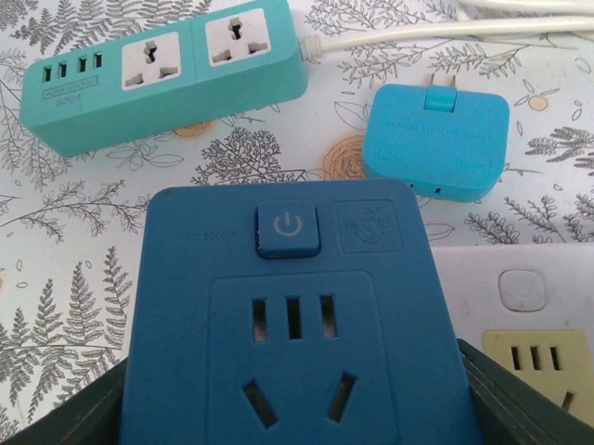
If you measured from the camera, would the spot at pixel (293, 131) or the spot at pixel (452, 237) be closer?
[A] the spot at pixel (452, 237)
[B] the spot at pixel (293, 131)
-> [A]
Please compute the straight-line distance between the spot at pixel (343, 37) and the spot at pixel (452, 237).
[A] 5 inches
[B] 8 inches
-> [A]
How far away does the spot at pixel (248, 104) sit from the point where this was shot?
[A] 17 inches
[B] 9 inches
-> [B]
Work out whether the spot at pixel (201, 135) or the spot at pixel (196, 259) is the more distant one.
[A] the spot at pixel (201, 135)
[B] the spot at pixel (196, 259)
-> [A]
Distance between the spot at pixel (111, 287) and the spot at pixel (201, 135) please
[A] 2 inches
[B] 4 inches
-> [B]
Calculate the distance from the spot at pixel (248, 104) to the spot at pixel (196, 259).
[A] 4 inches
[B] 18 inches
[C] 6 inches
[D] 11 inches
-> [C]
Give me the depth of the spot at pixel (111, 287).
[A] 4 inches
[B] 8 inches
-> [B]
